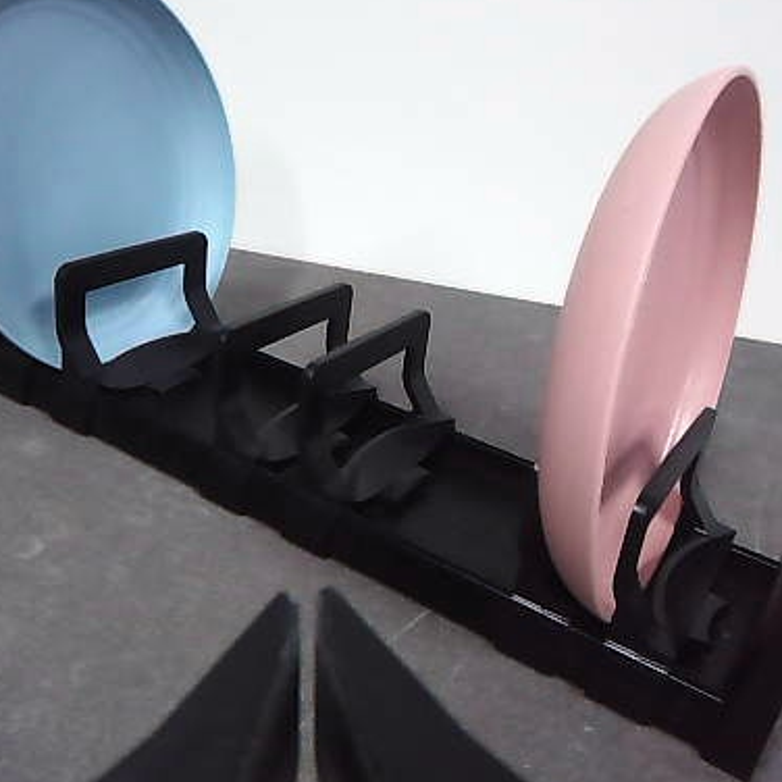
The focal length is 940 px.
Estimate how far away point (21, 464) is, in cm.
42.7
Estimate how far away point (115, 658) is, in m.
0.326
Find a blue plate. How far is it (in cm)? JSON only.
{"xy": [73, 125], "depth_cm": 48.7}
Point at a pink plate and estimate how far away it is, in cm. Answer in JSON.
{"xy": [697, 223], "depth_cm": 39.1}
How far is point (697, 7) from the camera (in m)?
0.622
